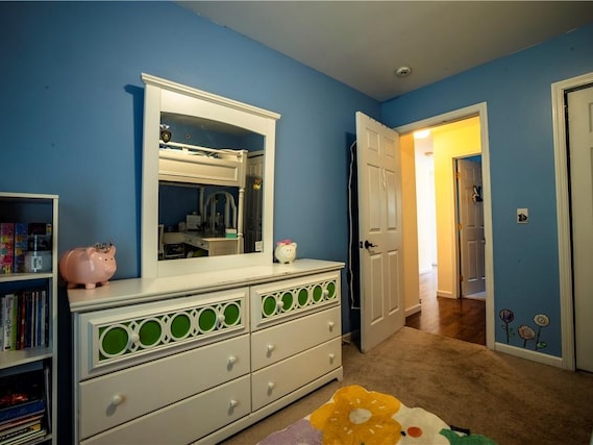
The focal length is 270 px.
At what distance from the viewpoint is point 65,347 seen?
1363 mm

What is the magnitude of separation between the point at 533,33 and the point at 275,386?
3083 millimetres

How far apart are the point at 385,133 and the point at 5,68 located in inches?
105

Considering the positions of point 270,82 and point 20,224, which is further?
point 270,82

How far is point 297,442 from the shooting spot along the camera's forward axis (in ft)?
4.29

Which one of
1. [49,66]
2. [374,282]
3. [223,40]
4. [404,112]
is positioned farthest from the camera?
[404,112]

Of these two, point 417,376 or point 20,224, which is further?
point 417,376

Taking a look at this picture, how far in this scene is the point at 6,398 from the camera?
44.3 inches

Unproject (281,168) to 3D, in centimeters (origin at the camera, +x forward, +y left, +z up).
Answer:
(225, 11, 44)

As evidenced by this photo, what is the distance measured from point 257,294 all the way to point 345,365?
1.14 metres

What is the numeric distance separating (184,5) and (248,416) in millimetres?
2481

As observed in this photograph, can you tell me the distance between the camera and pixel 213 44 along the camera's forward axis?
6.22 feet

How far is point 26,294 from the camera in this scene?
118cm

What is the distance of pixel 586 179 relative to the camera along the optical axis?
1.99 metres

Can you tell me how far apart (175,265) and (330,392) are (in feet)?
4.26

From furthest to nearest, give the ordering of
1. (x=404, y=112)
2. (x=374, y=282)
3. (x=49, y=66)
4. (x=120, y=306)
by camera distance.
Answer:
1. (x=404, y=112)
2. (x=374, y=282)
3. (x=49, y=66)
4. (x=120, y=306)

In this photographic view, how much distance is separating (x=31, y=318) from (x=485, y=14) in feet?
10.1

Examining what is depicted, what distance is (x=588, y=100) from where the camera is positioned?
78.1 inches

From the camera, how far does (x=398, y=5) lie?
1.76 m

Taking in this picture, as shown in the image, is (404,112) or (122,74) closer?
(122,74)

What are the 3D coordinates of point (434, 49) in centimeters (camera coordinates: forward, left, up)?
(223, -113, 142)

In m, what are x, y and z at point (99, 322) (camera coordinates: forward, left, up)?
(1.09, 0.77, -0.39)

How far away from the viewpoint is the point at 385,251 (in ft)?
8.67
